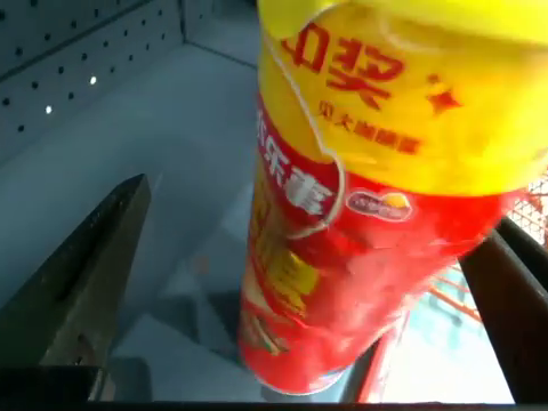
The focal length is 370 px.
Operator: What's the distance to point (200,218) from the camera position?
(1) 26 cm
(2) 18 cm
Robot: (1)
Operator: Looking at this photo, what's the depth of point (203,265)?
(1) 38 cm
(2) 24 cm
Robot: (2)
Operator: From point (203,265), how far is point (522,367)?
(1) 18 cm
(2) 127 cm
(3) 66 cm
(4) 35 cm
Robot: (1)
Operator: What's the distance from my viewpoint to point (73,97)?
(1) 103 cm
(2) 46 cm
(3) 31 cm
(4) 69 cm
Robot: (3)
